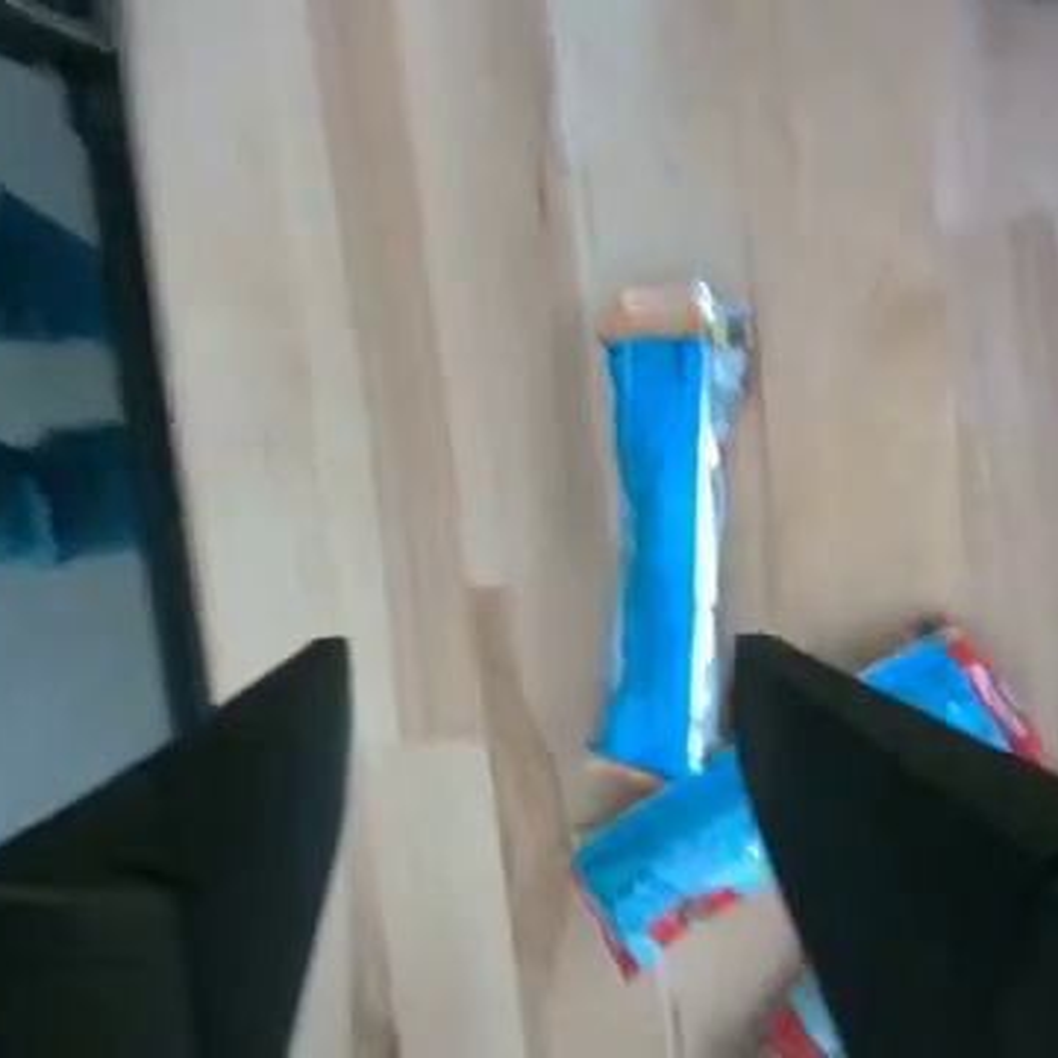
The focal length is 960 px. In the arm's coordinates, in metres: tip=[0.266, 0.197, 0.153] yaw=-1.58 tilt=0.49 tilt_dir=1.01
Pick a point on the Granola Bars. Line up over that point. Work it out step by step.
Granola Bars: pixel (656, 545)
Where the gripper would land: (759, 534)
Offset right in the image: about -0.022 m
Offset up in the image: about -0.002 m
Image right, in the arm's axes = (cos(yaw), sin(yaw)) = (cos(-1.58), sin(-1.58)) = (-0.009, -1.000)
Image up, in the arm's axes = (-sin(yaw), cos(yaw)) = (1.000, -0.009)
Move = offset right * image right + offset up * image up = -0.022 * (-0.009, -1.000) + (-0.002) * (1.000, -0.009) = (-0.002, 0.022) m
Target = tip + move = (0.266, 0.197) + (-0.002, 0.022) = (0.264, 0.219) m
Length of the move = sqrt((-0.002)^2 + 0.022^2) = 0.022 m
Lined up already (within 0.02 m)? 0.022 >= 0.02, so no
